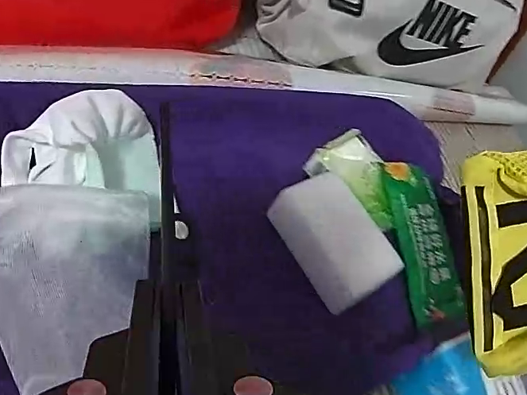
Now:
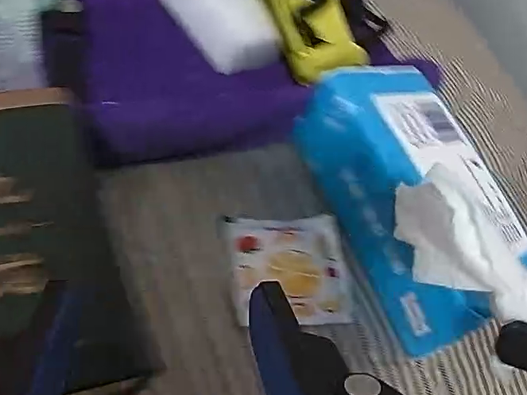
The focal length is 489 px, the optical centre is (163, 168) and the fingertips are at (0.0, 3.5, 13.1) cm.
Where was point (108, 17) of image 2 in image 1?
[215, 234]
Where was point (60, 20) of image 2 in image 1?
[169, 250]
